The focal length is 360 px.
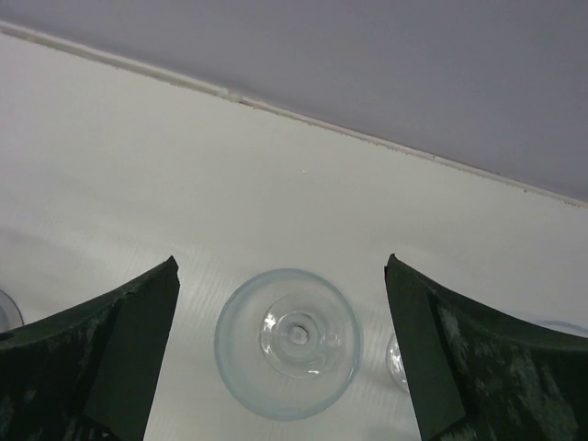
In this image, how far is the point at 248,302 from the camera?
0.352 meters

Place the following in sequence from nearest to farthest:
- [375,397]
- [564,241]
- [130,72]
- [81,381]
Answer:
[81,381] < [375,397] < [564,241] < [130,72]

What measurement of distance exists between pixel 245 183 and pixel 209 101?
0.116m

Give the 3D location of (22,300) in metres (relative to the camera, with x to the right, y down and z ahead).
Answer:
(-0.281, 0.080, 0.365)

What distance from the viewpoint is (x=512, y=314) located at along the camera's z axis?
336mm

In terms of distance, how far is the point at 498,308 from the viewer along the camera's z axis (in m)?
0.338

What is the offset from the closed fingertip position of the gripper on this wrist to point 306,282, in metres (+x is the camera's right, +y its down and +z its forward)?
(0.016, 0.039, 0.206)

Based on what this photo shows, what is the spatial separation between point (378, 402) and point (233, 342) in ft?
0.468

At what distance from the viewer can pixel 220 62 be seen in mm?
386

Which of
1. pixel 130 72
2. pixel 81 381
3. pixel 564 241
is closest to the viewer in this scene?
pixel 81 381

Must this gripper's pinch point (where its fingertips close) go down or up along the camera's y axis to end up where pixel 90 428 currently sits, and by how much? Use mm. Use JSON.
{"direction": "down", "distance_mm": 30}

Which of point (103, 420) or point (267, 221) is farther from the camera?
point (267, 221)

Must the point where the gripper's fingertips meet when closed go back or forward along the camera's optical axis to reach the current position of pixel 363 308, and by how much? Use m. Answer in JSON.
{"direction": "forward", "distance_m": 0.196}

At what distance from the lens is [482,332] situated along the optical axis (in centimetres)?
7.5

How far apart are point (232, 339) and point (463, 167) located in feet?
0.965

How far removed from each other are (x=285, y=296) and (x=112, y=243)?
19.1 centimetres

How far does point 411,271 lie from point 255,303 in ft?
0.815

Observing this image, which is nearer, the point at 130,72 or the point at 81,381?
the point at 81,381

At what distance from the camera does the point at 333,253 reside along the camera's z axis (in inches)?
14.24

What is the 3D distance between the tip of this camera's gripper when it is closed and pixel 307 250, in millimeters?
216

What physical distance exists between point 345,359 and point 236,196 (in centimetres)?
19.7

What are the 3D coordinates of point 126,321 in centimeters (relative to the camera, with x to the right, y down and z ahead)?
(-5.0, 2.9, 10.4)

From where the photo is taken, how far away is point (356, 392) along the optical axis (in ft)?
1.064

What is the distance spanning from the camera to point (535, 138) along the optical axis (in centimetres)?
31.5

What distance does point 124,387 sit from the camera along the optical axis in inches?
4.04

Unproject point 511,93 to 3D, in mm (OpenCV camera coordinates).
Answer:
(169, -102, 281)
